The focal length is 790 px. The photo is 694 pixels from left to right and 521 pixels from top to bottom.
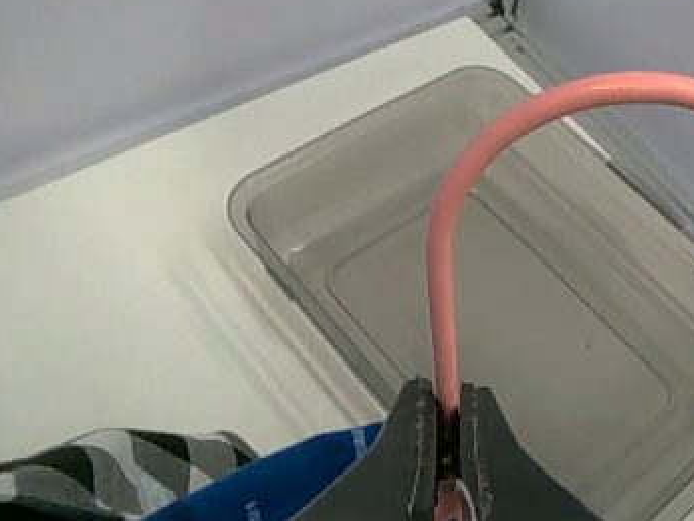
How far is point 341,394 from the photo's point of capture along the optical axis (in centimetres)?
65.8

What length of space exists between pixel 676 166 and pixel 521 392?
0.347 m

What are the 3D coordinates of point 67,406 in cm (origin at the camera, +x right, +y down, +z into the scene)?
(-21.7, 11.6, 65.1)

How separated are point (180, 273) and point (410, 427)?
62.8 centimetres

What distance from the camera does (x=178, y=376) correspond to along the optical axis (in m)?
0.668

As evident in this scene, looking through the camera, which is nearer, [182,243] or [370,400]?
[370,400]

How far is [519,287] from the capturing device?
0.722m

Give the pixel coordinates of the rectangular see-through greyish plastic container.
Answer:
[287,209]

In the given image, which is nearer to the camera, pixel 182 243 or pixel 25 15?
pixel 25 15

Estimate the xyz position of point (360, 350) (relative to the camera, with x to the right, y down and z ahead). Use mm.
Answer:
(13, 78, 680)

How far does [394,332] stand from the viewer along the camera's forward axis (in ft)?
2.277

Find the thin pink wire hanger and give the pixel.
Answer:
(626,85)

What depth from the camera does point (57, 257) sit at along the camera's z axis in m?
0.732

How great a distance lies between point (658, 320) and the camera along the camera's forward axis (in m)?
0.704

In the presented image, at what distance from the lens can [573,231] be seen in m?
0.751

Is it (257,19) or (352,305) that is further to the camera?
(257,19)

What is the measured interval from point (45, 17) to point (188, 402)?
32.8 cm

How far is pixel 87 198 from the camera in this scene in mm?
769

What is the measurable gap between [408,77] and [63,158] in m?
0.358
